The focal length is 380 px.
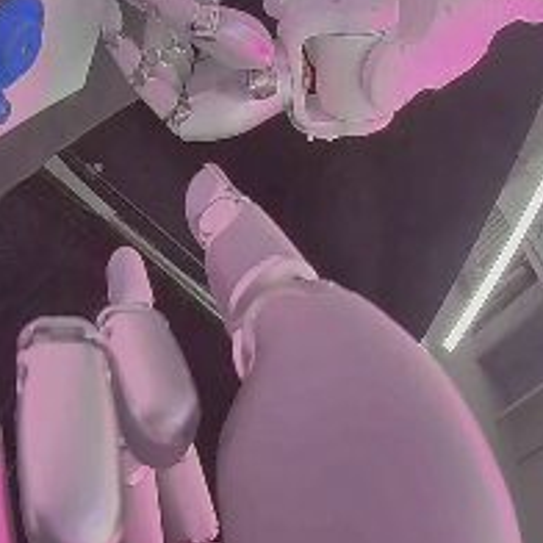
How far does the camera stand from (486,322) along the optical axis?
2.92 m

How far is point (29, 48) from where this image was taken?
8.29 inches

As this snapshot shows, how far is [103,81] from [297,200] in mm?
818

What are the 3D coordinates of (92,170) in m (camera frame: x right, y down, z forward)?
(-0.532, -0.259, 1.040)

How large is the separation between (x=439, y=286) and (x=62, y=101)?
1265 mm

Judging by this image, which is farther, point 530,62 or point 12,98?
point 530,62

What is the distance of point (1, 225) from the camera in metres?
0.76

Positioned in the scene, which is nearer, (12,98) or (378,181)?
(12,98)

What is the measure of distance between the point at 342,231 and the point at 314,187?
148 mm

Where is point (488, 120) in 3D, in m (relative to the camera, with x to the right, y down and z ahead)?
(0.772, -0.441, 1.193)

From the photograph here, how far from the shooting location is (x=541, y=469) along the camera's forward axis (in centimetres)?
214.8

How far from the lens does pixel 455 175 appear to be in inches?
47.82

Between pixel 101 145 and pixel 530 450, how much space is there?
2968 mm

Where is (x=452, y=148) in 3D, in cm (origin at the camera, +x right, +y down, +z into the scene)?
(62.0, -34.5, 119.5)

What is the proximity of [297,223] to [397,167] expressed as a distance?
36.1 cm

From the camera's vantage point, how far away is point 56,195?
883mm

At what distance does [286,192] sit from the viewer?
1.18 metres

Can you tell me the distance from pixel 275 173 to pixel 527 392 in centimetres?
237.5

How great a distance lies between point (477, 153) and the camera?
47.66 inches

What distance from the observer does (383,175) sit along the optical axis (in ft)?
3.91
